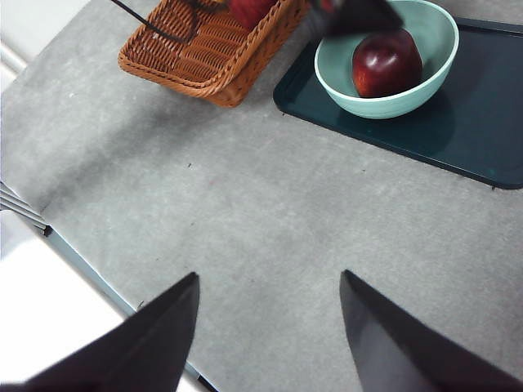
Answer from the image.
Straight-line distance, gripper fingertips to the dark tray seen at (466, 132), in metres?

Approx. 0.271 m.

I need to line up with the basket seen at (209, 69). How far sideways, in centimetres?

Left 7.6 cm.

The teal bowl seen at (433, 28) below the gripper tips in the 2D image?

No.

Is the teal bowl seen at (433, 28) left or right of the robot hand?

Right.

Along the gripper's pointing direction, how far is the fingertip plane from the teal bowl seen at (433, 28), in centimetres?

Approx. 25.5 cm.

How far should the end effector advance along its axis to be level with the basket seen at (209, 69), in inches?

Approx. 15.9 in.

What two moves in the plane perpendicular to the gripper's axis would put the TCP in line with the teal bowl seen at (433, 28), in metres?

Right 0.146 m; up 0.091 m.

